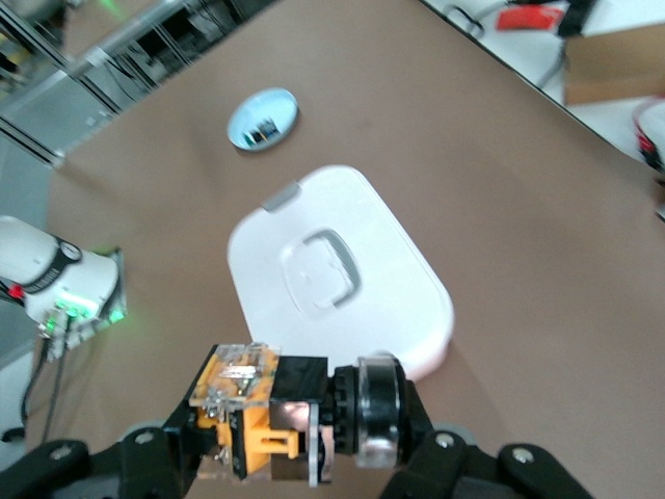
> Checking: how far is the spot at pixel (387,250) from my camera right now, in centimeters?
The spot at pixel (387,250) sits about 50.7 cm away.
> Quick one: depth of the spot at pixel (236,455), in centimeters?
Estimated at 11.7 cm.
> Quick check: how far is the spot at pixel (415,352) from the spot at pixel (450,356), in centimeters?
roughly 15.8 cm
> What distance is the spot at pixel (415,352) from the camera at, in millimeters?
The camera is 435 mm from the spot at pixel (415,352).
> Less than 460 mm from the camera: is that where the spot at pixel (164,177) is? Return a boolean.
False
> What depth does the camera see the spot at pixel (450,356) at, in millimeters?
About 568 mm from the camera.
